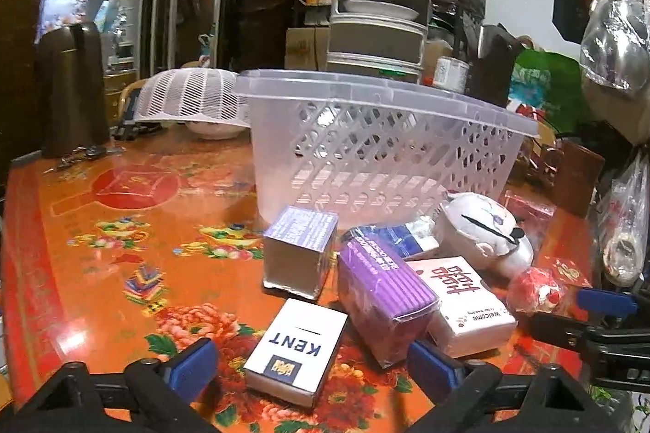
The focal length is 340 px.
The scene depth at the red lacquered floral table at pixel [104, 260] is 24.4 cm.
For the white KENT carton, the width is 3.7 cm.
